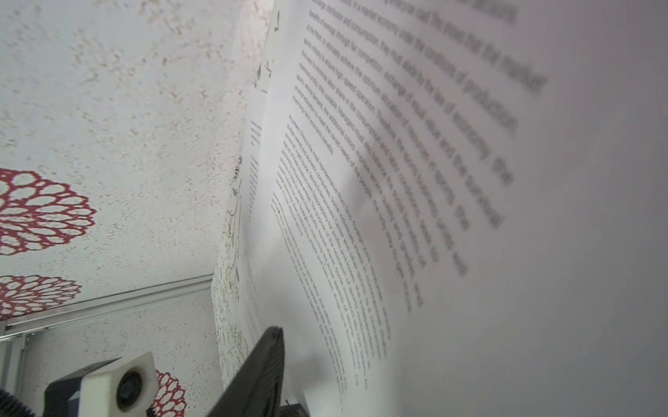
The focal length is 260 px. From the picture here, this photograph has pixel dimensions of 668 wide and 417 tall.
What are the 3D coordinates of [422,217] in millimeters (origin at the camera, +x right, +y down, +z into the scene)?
(30, 3, 89)

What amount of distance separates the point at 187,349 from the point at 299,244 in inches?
26.69

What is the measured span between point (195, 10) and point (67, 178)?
26.0cm

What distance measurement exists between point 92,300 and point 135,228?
0.32m

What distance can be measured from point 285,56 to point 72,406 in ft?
0.77

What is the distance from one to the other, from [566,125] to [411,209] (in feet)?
0.16

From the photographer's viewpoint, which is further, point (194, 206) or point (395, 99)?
point (194, 206)

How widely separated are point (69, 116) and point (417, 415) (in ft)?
1.21

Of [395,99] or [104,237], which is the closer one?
[395,99]

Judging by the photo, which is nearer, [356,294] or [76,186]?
[356,294]

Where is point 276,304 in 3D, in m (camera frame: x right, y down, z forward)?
(-0.050, 0.078, 0.234)

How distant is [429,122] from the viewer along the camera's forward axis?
0.08 meters

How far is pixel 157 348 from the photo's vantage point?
655 millimetres

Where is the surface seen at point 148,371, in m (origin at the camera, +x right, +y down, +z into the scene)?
(-0.127, 0.104, 0.186)

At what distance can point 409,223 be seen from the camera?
95 mm

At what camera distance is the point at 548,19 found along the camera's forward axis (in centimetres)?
5.5

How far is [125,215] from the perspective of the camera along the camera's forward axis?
41.4cm

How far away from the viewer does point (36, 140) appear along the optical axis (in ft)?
0.89

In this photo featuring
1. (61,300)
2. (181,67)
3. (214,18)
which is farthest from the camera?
(61,300)

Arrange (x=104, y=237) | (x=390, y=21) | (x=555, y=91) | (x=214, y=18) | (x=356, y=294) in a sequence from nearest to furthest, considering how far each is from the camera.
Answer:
(x=555, y=91) → (x=390, y=21) → (x=356, y=294) → (x=214, y=18) → (x=104, y=237)

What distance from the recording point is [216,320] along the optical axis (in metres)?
0.63

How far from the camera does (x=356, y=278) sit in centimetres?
12.6

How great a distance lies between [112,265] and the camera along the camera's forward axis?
526 millimetres
